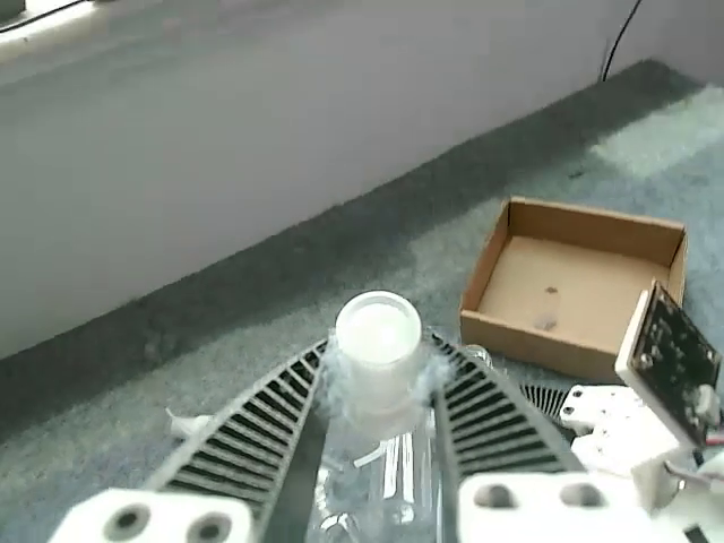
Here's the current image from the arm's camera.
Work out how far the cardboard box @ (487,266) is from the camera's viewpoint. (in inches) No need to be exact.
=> 19 inches
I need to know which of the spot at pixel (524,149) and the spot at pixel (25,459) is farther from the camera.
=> the spot at pixel (524,149)
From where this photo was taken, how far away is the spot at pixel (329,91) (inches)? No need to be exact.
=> 20 inches
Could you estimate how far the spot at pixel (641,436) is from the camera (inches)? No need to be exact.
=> 8 inches
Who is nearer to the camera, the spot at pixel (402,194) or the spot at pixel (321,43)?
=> the spot at pixel (321,43)
